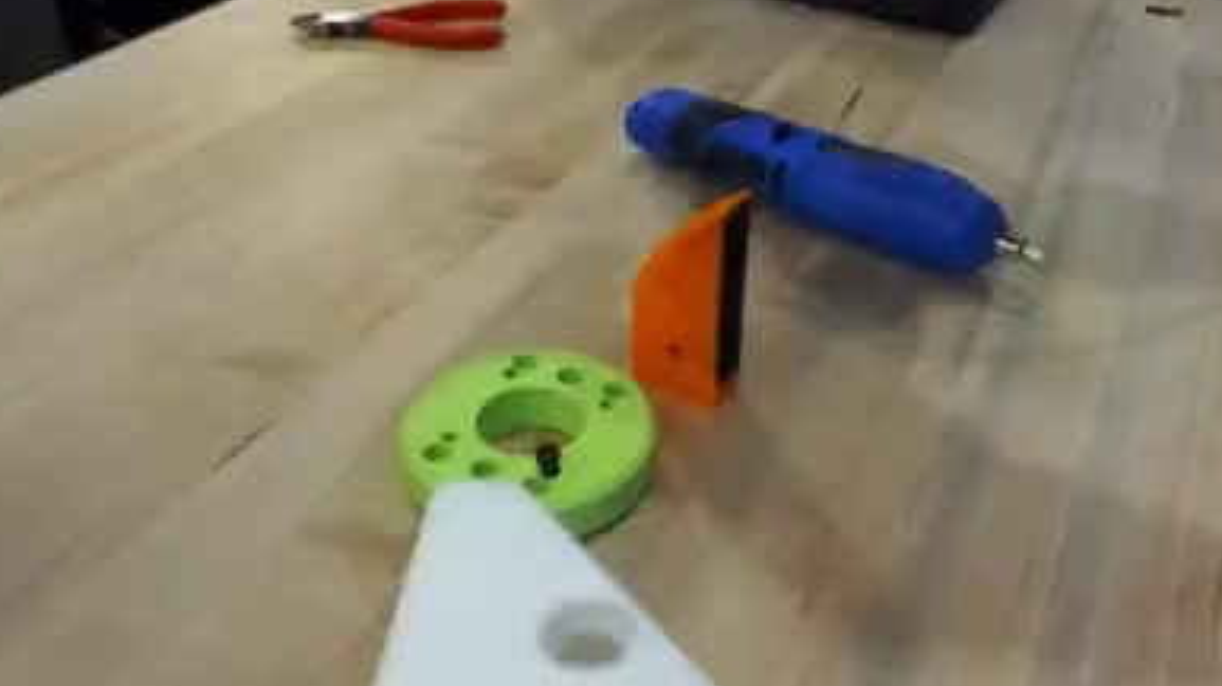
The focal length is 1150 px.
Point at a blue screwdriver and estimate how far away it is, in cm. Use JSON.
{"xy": [877, 198], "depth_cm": 52.5}
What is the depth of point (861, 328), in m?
0.503
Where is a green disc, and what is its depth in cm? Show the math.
Pixel: (518, 404)
Edges: (407, 409), (652, 461)
Span in the image = √((652 − 407)² + (461 − 409)²) = 250 px
Physical span ≈ 9.0 cm
Distance from the camera = focal length × physical span ÷ span in the image = 1150 × 9.0 ÷ 250 = 41.4 cm
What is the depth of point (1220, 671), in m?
0.362
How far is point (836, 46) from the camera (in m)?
0.766
